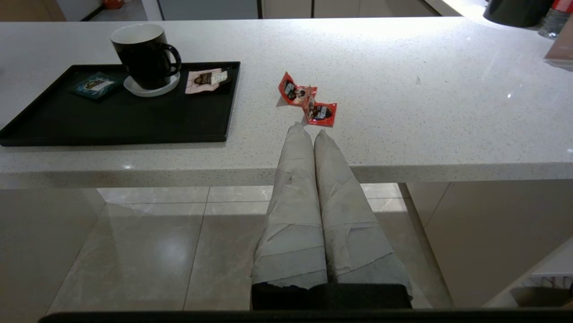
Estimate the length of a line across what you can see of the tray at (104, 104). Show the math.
Real span ≈ 35.0 cm
Edges: (27, 106), (233, 102)
Span in pixels = √((233 − 27)² + (106 − 102)²) = 206 px
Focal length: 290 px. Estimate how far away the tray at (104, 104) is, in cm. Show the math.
Depth = focal length × real span / span in pixels = 290 × 35.0 / 206 = 49.3 cm
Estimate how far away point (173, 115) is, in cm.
49.0
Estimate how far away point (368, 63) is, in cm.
61.1
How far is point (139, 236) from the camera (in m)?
1.369
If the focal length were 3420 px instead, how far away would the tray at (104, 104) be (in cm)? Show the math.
Depth = focal length × real span / span in pixels = 3420 × 35.0 / 206 = 581.1 cm
